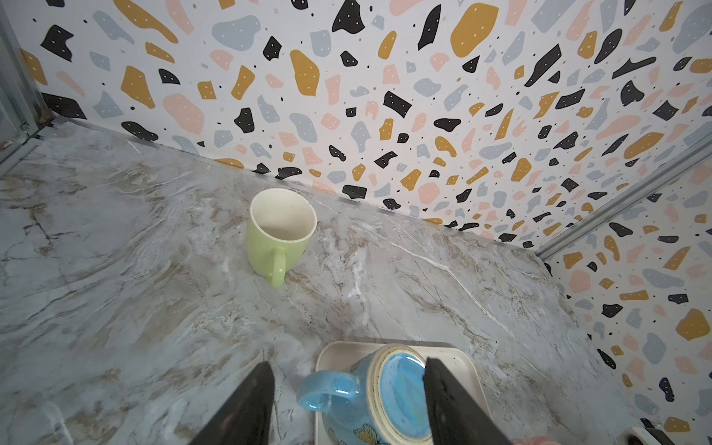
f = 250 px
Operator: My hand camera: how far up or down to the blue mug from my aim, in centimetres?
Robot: down 12.8 centimeters
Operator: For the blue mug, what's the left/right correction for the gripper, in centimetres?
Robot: right 1.7 centimeters
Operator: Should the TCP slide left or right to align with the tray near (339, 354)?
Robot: left
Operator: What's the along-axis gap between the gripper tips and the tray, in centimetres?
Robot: 17.4 centimeters
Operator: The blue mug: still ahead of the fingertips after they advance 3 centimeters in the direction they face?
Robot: yep
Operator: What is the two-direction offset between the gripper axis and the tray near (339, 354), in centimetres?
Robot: left 1.3 centimeters, down 20.1 centimeters
